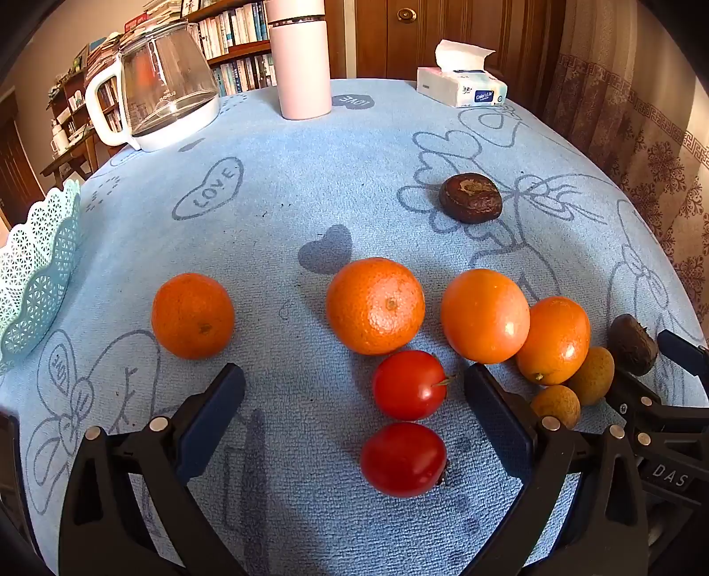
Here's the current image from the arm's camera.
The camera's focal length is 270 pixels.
Q: i need the depth for the dimpled orange near (375, 306)
[a] 163 mm
[b] 283 mm
[c] 94 mm
A: [c]
Q: So how far away from us is the blue tablecloth near (310, 186) in this picture?
[a] 20 mm
[b] 184 mm
[c] 88 mm
[d] 42 mm
A: [b]
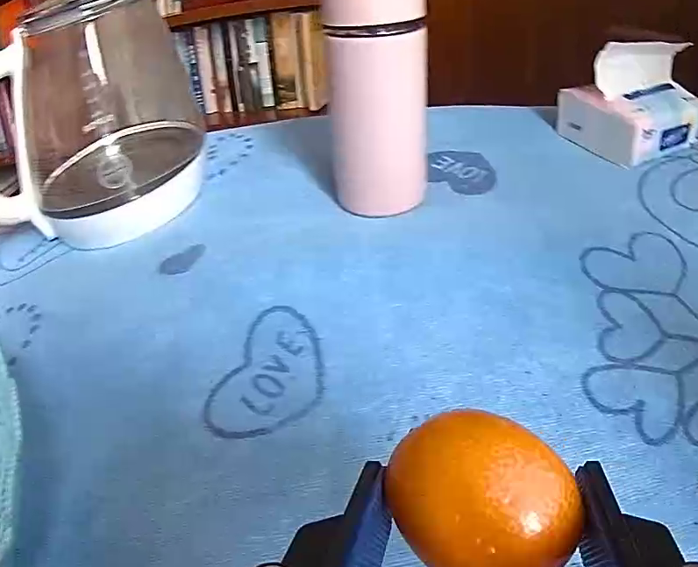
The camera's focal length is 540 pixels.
Q: i need the depth for point (15, 315)
[a] 315 mm
[b] 681 mm
[c] 463 mm
A: [a]
Q: So how far away from us is point (328, 3) in this picture?
[a] 675 mm
[b] 292 mm
[c] 444 mm
[d] 1027 mm
A: [b]
